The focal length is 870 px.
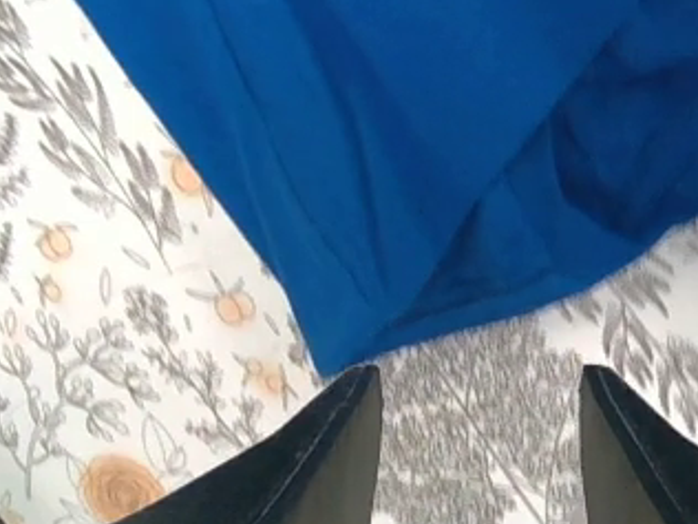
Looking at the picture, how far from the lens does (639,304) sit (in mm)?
254

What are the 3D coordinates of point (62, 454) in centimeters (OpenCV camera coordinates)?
(-11.1, 7.6, 36.2)

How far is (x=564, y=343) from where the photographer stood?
0.268 metres

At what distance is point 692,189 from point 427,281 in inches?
3.05

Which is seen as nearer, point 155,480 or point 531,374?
point 531,374

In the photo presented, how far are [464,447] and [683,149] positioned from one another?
5.05 inches

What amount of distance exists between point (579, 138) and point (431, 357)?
3.61 inches

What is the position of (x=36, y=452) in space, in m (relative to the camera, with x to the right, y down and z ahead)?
(-0.123, 0.076, 0.367)

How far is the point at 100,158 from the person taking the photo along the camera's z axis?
304 mm

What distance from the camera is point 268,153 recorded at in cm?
25.0

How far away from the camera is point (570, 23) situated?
0.711 ft

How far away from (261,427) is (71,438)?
0.275 feet

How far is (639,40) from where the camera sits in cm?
21.2

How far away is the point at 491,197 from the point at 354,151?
0.040 m

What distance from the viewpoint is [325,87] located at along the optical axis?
236 millimetres

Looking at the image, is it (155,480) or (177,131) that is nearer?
(177,131)

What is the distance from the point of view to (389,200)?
23.9 cm

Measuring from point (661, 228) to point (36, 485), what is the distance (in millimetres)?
274

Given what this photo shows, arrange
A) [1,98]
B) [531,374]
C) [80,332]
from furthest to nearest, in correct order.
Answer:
[80,332] → [1,98] → [531,374]

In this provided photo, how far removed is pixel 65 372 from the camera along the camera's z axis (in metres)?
0.345

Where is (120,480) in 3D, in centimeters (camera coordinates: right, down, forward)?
(-8.8, 8.6, 35.7)

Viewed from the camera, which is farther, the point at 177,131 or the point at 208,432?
the point at 208,432

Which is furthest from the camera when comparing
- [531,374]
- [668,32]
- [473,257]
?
[531,374]
